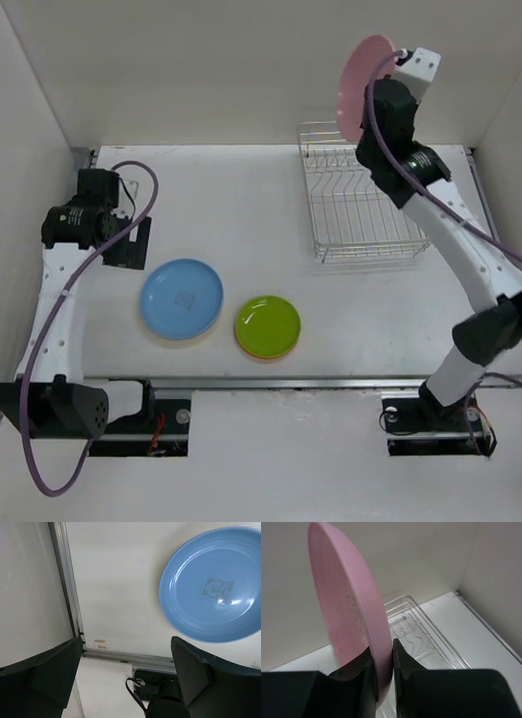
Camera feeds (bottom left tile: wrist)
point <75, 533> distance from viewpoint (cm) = 33.6
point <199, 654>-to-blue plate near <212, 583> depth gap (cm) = 19.8
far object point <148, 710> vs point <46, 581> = point <46, 581>
